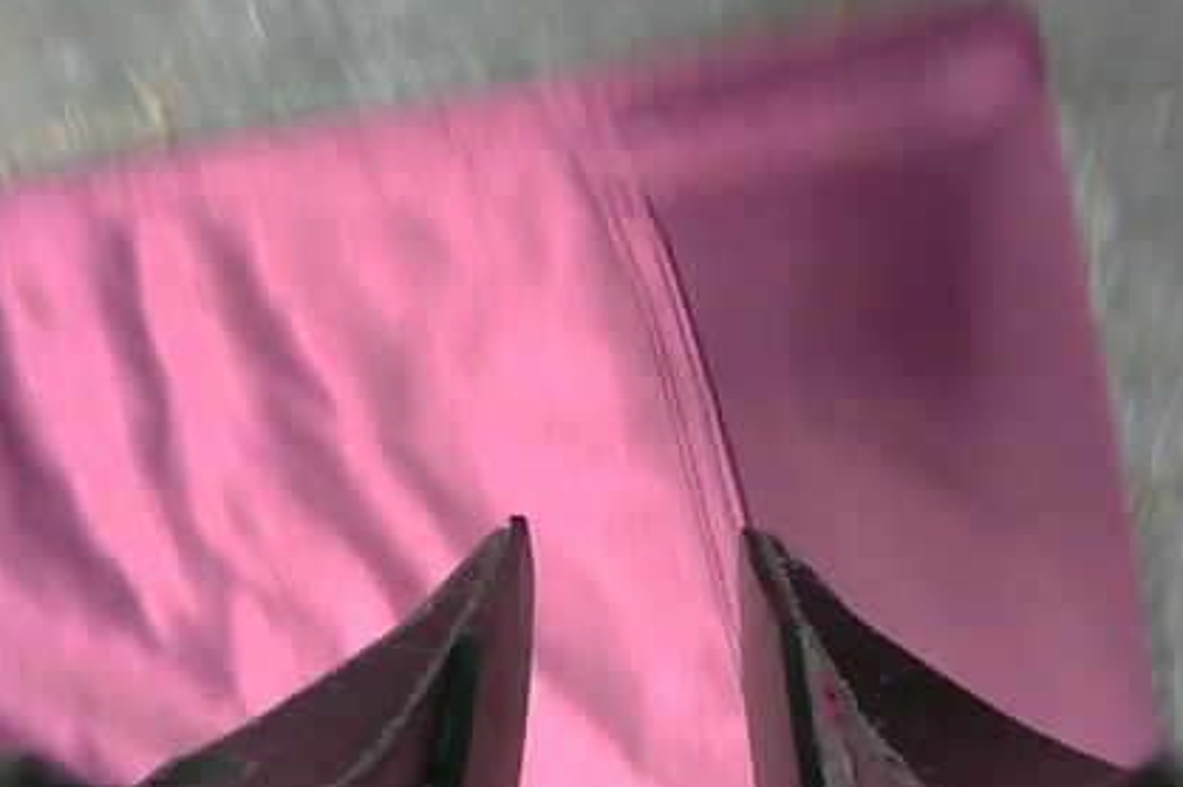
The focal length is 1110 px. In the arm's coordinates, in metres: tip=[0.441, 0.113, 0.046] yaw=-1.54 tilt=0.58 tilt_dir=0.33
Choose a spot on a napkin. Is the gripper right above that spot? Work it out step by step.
Napkin: at (318, 431)
Going straight down, the gripper lands at: (674, 468)
Offset right in the picture ≈ -0.062 m
Offset up in the picture ≈ 0.002 m
Picture right, in the arm's axes = (cos(yaw), sin(yaw)) = (cos(-1.54), sin(-1.54)) = (0.031, -1.000)
Picture up, in the arm's axes = (-sin(yaw), cos(yaw)) = (1.000, 0.031)
Move = offset right × picture right + offset up × picture up = -0.062 × (0.031, -1.000) + 0.002 × (1.000, 0.031) = (0.000, 0.062) m
Target = tip + move = (0.441, 0.113) + (0.000, 0.062) = (0.441, 0.175) m
Length of the move = √(0.000² + 0.062²) = 0.062 m
Lined up (within 0.02 m)? 0.062 ≥ 0.02, so no
